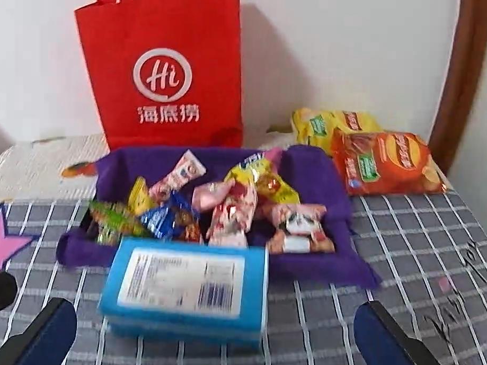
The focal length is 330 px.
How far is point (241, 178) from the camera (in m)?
0.423
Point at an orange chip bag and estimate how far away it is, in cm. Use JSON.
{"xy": [378, 161], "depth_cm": 44.6}
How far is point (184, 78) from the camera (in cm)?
43.6
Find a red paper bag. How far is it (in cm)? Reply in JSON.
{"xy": [163, 56], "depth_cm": 41.0}
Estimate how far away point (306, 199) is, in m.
0.451
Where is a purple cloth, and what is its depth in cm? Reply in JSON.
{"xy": [308, 169], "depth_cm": 46.7}
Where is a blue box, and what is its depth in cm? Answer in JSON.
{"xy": [178, 291], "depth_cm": 29.1}
